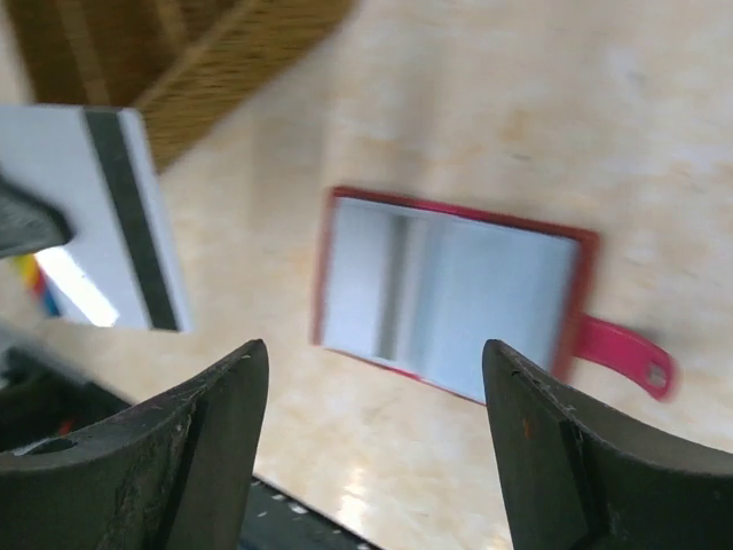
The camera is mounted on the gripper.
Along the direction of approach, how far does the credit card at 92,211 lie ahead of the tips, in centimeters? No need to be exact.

4 centimeters

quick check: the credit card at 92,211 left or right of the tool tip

left

